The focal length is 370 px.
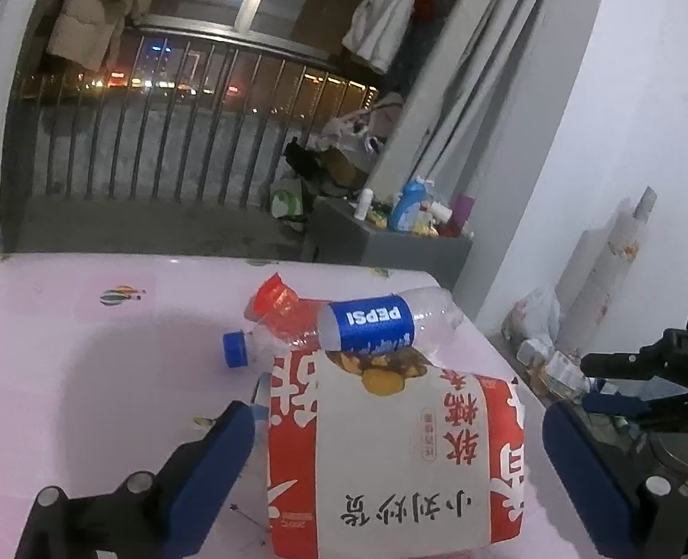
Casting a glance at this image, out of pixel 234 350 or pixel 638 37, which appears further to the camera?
pixel 638 37

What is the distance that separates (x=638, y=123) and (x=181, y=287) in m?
2.00

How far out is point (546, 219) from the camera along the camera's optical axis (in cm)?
140.5

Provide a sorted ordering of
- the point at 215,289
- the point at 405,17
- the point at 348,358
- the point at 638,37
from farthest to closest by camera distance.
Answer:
the point at 405,17, the point at 638,37, the point at 215,289, the point at 348,358

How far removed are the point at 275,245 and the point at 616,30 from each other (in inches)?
78.85

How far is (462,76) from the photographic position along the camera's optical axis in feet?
4.41

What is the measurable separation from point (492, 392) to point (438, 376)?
40 mm

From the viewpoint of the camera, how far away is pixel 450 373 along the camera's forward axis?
0.786 feet

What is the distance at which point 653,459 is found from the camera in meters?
0.81

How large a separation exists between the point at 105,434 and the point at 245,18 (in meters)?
2.46

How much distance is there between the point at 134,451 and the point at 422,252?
46.04 inches

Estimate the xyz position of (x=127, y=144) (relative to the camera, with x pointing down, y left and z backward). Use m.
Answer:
(-0.831, 1.341, -1.885)

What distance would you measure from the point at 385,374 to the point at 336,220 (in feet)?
3.53

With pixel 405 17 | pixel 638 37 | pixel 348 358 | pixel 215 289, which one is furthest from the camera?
pixel 405 17

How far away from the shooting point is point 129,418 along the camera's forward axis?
9.38 inches

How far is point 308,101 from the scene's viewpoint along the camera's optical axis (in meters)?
2.24

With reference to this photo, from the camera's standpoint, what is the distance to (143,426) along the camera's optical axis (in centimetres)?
23.8

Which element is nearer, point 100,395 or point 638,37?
point 100,395

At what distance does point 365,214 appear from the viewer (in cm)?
122.8

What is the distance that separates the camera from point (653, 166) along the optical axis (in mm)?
1237

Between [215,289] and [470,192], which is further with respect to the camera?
[470,192]

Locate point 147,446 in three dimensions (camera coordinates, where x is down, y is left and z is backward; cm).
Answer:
(11.6, 14.7, -22.3)

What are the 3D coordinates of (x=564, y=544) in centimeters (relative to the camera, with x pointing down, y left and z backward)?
(21.9, -17.6, -20.8)
